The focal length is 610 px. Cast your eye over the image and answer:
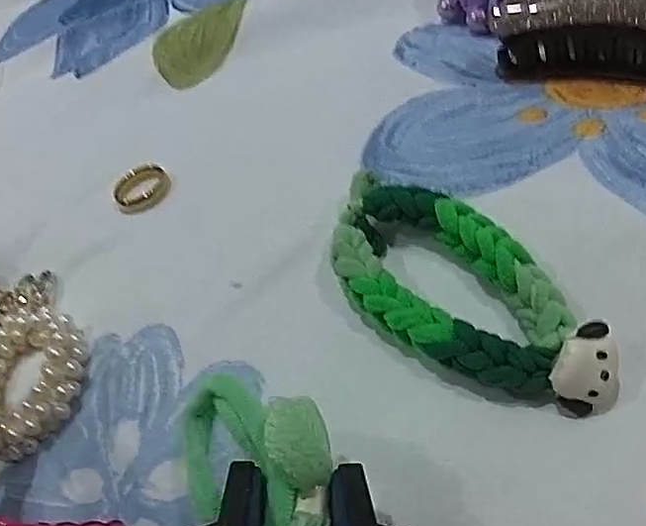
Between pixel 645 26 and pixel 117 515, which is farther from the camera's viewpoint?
pixel 645 26

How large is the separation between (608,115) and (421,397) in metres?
0.115

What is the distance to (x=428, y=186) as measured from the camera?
0.186 m

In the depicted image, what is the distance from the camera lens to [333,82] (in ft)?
0.798

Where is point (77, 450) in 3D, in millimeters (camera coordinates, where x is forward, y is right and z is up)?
(171, -76, -57)

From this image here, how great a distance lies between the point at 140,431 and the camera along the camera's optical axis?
0.168 metres

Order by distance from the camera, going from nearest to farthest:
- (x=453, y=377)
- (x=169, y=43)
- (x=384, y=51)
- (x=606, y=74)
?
1. (x=453, y=377)
2. (x=606, y=74)
3. (x=384, y=51)
4. (x=169, y=43)

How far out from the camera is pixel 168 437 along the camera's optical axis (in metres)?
0.163

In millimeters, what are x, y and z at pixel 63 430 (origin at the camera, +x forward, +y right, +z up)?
(177, -83, -53)

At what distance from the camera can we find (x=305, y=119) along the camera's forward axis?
232 mm

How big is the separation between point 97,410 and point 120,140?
136mm

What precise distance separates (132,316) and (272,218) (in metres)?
0.057

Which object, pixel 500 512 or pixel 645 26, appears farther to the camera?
pixel 645 26

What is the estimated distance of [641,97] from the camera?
187 mm

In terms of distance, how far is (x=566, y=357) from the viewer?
0.428 feet

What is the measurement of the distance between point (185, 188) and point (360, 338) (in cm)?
10.2

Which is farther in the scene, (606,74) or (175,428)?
(606,74)

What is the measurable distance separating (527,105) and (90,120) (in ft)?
0.674

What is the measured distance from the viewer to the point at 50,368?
0.186 m

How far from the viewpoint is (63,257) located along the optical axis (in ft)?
0.752

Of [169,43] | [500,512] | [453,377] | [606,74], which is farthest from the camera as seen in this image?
[169,43]

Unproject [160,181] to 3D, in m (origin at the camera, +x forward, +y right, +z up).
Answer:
(0.234, -0.064, 0.033)

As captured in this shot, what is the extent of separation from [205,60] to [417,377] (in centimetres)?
19.7
